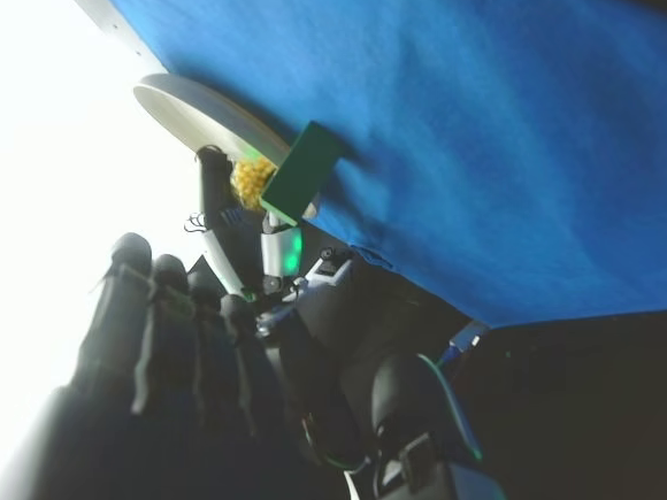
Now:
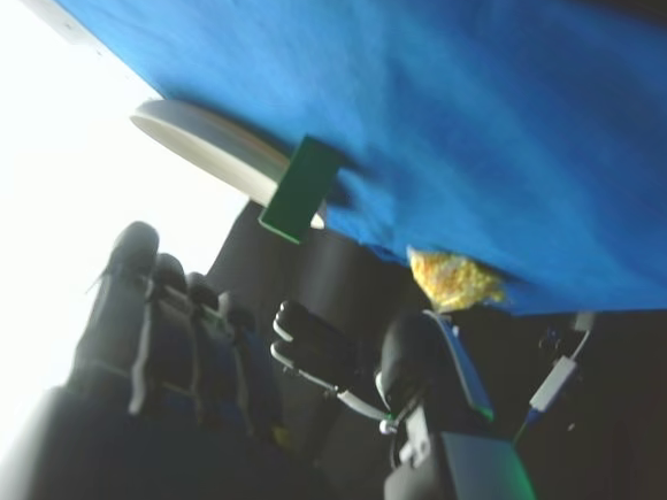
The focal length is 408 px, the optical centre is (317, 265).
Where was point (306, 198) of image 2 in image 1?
[305, 182]
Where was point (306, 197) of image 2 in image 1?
[305, 181]
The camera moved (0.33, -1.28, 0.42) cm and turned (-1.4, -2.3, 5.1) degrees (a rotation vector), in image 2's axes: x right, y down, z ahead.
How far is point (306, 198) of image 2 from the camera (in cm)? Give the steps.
Same point in image 1: (305, 182)
Lens distortion: small
Corrected for the turn = (305, 182) rotated by (1.4, 2.3, -5.1) degrees = (314, 172)
Shift in y = 172 - 198 = -26 px
Pixels from centre = 172 - 265 = -93 px
Depth = (focal length * move down - pixels from centre * move ahead) / shift = (408 * (-1.28) - (-93) * 0.42) / (-26) = (-522.24 - (-39.06)) / (-26) = -483.18 / (-26) = 18.6 cm
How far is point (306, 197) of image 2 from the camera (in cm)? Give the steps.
Same point in image 1: (305, 181)
Lens distortion: small
Corrected for the turn = (305, 181) rotated by (1.4, 2.3, -5.1) degrees = (313, 171)
Shift in y = 171 - 197 = -26 px
Pixels from centre = 171 - 265 = -94 px
Depth = (focal length * move down - pixels from centre * move ahead) / shift = (408 * (-1.28) - (-94) * 0.42) / (-26) = (-522.24 - (-39.48)) / (-26) = -482.76 / (-26) = 18.6 cm
